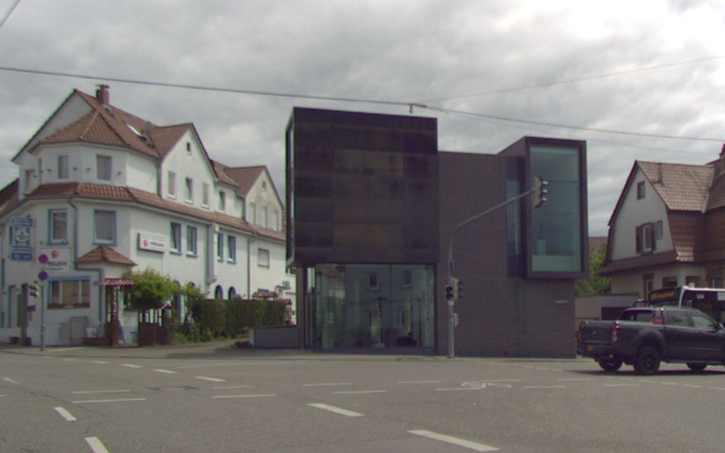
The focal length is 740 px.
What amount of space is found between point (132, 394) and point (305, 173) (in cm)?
1820

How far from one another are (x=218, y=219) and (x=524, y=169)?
23.6 meters

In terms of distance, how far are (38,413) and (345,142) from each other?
21876 millimetres

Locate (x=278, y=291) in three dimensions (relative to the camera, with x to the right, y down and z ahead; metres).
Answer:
(-6.18, 4.78, 56.35)

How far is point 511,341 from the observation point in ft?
106

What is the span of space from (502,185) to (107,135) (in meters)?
21.9

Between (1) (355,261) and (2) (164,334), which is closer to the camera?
(1) (355,261)

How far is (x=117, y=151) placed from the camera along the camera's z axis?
41.1 m

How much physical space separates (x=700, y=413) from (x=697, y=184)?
3168 centimetres

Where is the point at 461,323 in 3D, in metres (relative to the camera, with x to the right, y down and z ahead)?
(4.31, 4.08, 31.76)

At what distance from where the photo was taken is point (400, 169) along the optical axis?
104ft

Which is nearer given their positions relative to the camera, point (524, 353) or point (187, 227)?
point (524, 353)

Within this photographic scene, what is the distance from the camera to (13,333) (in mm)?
43664

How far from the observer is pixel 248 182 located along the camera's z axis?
55276 mm

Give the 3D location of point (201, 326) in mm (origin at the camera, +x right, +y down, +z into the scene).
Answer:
(-8339, 5172, 39964)

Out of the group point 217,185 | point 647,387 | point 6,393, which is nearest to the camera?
point 6,393

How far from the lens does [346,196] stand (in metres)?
31.2

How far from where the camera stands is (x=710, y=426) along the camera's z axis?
31.2 feet

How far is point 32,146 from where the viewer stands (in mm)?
44646

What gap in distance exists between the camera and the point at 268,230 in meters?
56.3

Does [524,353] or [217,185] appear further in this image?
[217,185]

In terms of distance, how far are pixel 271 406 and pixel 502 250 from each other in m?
22.4

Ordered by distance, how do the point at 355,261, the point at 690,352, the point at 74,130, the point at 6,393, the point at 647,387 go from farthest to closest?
the point at 74,130
the point at 355,261
the point at 690,352
the point at 647,387
the point at 6,393
